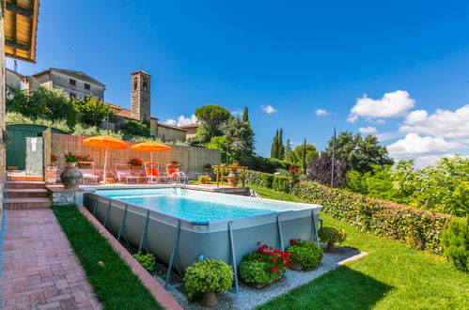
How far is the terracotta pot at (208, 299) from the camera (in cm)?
299.2
